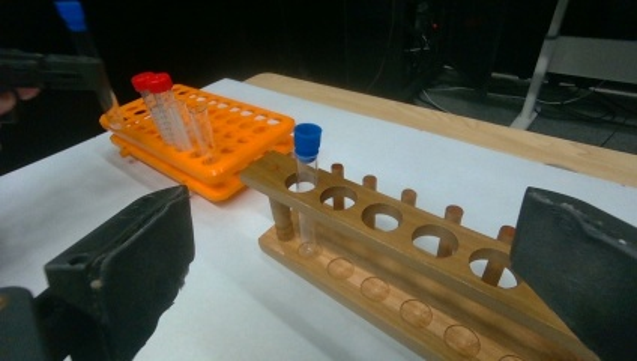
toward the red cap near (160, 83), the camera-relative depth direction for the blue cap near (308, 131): farther
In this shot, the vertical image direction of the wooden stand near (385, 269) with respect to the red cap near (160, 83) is down.
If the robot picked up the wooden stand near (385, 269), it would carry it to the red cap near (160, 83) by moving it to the left in the frame.
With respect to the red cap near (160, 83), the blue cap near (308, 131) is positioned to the right in the frame.
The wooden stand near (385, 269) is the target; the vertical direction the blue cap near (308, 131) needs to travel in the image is down.
